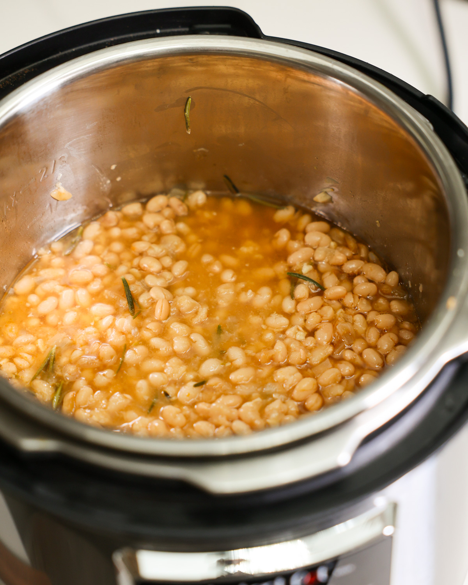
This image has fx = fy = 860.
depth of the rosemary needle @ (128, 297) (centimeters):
38.3
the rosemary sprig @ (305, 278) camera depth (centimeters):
38.9
